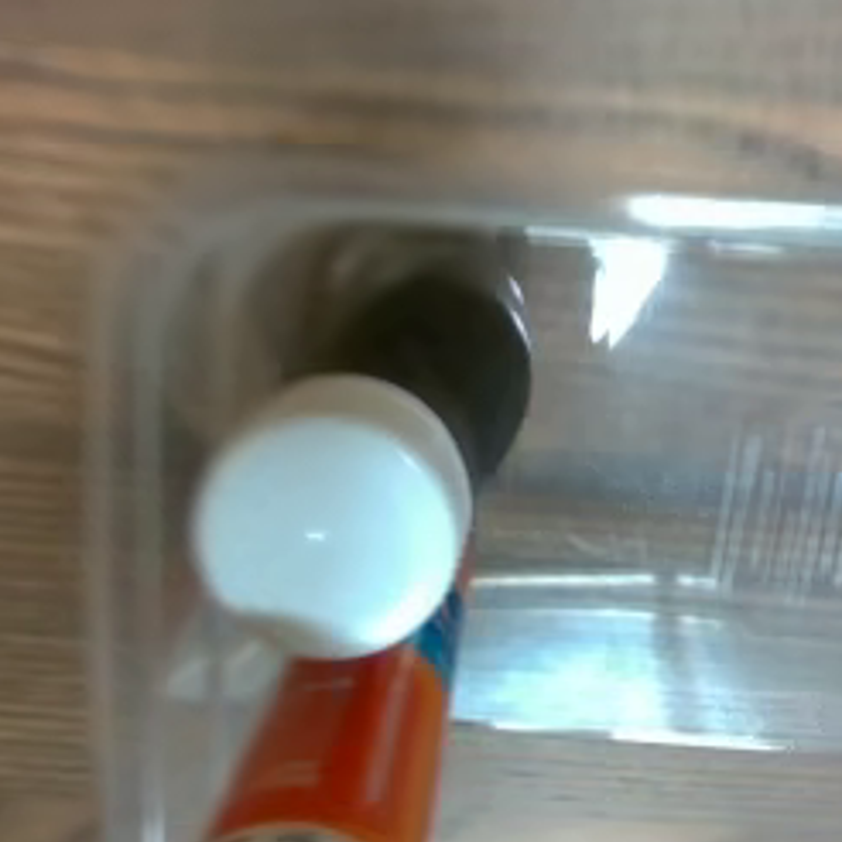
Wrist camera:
Operator: How much jaw opening does the white cap at (333, 511) require, in cm?
Robot: 3
